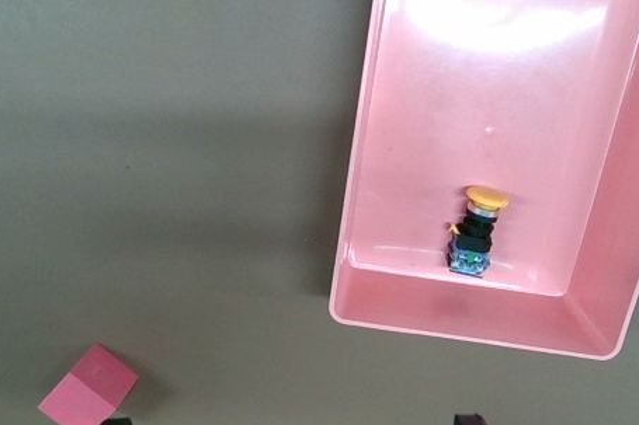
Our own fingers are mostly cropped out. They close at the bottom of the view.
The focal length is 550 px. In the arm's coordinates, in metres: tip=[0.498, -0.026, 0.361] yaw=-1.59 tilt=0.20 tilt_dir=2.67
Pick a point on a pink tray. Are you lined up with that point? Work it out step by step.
Pink tray: at (547, 38)
Where the gripper would land: (344, 198)
Error right in the image ~ 0.171 m
Error up in the image ~ 0.121 m
Image right, in the arm's axes = (cos(yaw), sin(yaw)) = (cos(-1.59), sin(-1.59)) = (-0.019, -1.000)
Image up, in the arm's axes = (-sin(yaw), cos(yaw)) = (1.000, -0.019)
Move = error right * image right + error up * image up = 0.171 * (-0.019, -1.000) + 0.121 * (1.000, -0.019) = (0.118, -0.173) m
Target = tip + move = (0.498, -0.026) + (0.118, -0.173) = (0.616, -0.199) m
Distance to move = sqrt(0.118**2 + (-0.173)**2) = 0.209 m
Lined up (within 0.02 m)? 0.209 >= 0.02, so no
